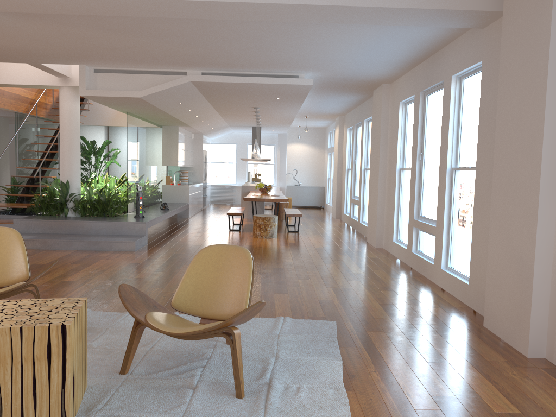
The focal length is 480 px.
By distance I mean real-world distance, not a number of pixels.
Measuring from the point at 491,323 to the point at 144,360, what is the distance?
2725mm

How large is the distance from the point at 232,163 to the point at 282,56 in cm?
1113

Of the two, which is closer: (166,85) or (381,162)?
(166,85)

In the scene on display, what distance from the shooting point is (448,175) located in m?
5.32

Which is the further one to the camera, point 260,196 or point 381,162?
point 260,196

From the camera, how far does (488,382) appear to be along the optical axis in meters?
2.96

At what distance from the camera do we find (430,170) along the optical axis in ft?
19.9

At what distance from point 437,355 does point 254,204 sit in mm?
9148

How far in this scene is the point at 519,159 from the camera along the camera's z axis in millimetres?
3550

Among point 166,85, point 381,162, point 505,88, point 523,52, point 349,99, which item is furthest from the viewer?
point 349,99

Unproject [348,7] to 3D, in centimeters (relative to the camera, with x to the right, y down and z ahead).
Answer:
(58, -167, 399)

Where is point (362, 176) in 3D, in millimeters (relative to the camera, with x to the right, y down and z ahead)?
(1771, -662, 10034)

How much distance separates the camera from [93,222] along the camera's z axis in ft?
25.2

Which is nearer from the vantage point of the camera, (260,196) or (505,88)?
(505,88)

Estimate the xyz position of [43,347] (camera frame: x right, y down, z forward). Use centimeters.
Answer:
(-109, 64, 223)

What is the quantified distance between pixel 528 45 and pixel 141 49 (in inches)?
171

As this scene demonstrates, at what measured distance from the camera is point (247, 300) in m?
3.05

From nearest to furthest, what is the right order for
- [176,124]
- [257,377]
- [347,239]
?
[257,377]
[347,239]
[176,124]

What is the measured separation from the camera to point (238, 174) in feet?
56.0

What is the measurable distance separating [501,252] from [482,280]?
0.67 m

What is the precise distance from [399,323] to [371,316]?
27 centimetres

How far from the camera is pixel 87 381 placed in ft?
9.21

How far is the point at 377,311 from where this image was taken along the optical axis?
4403mm
